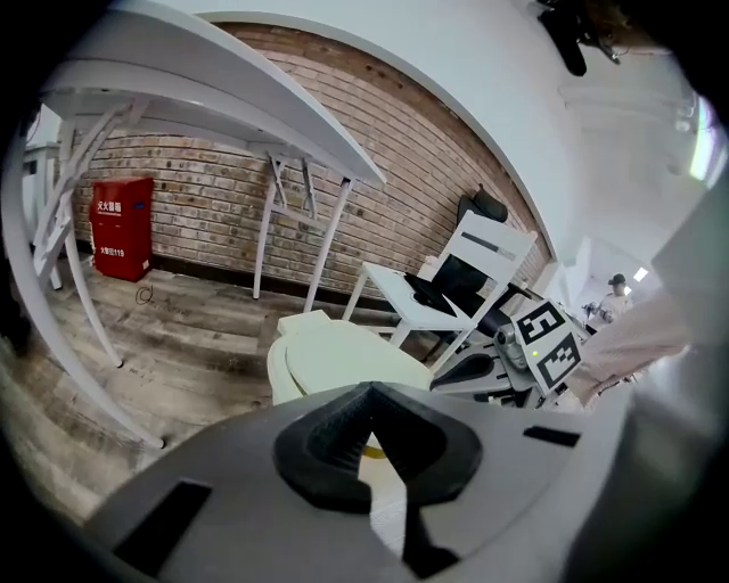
(1) What's nearer the camera in this picture, pixel (498,182) or pixel (211,289)? Reply in plain English.
Solution: Comparing how far pixel (498,182) and pixel (211,289) are from the camera, the nearer is pixel (211,289).
(2) Could you estimate how far pixel (515,214) is from the camera? Reply in plain English.
Solution: The camera is separated from pixel (515,214) by 1223 millimetres.
(3) How much is the distance from pixel (515,214) to pixel (231,233)? Reply in plain English.
Solution: Measured point to point, pixel (515,214) and pixel (231,233) are 2192 millimetres apart.
(4) Which is more close to camera, pixel (457,236) or pixel (492,355)? Reply in plain English.
Solution: Pixel (457,236) and pixel (492,355) differ in depth, and the closer of them is pixel (492,355).
(5) What distance is pixel (500,341) from the camera at? Reply in plain English.
Solution: From the lens, pixel (500,341) is about 191 millimetres away.
(6) how far away is pixel (231,233) from the camera in this shot
Reply in plain English.
Solution: Measured from the camera, pixel (231,233) is 739 millimetres away.
